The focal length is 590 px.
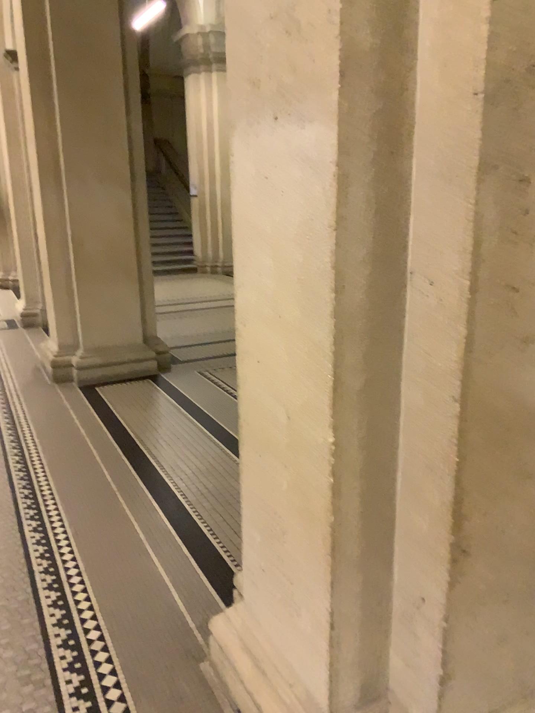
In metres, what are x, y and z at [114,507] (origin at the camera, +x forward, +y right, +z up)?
(3.11, -0.80, -0.83)

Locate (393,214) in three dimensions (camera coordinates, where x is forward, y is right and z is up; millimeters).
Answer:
(1246, 266, 282)

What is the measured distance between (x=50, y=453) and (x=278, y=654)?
250cm

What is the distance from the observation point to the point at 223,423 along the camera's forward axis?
14.0ft

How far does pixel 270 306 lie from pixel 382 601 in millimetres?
792

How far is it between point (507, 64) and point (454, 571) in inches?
40.9

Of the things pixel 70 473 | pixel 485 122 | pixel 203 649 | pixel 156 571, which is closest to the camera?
pixel 485 122

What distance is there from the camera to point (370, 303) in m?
1.27

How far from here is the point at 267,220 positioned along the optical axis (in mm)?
1445

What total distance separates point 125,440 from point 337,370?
116 inches

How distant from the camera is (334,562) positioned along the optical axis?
1399 mm

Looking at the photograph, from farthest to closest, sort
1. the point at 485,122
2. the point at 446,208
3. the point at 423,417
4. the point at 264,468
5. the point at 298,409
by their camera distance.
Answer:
the point at 264,468
the point at 298,409
the point at 423,417
the point at 446,208
the point at 485,122

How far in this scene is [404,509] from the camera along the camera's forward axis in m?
1.41

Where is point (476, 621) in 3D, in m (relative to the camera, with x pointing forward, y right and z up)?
(1.38, 0.49, -0.64)

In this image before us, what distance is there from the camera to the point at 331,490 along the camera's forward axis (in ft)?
4.44

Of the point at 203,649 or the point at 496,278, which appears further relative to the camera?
the point at 203,649

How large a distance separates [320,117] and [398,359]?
0.55 meters

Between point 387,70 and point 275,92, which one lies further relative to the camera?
point 275,92

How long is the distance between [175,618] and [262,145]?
5.83 feet

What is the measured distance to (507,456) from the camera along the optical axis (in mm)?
1307

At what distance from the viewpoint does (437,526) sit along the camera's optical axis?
1306mm

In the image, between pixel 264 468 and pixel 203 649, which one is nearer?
pixel 264 468

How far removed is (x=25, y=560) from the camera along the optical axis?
8.77 feet
